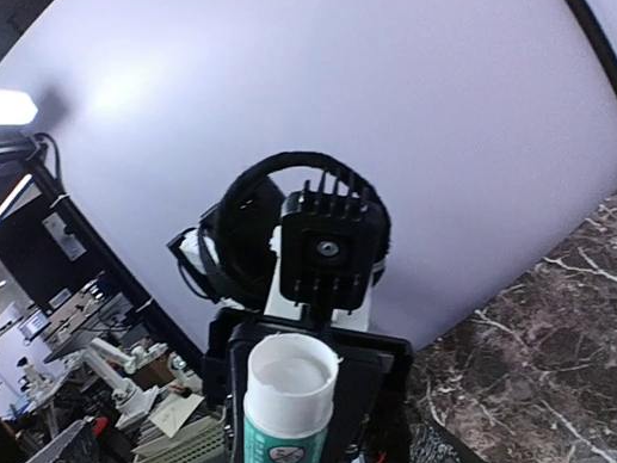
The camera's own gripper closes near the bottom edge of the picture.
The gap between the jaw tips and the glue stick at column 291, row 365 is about 0.023 m.
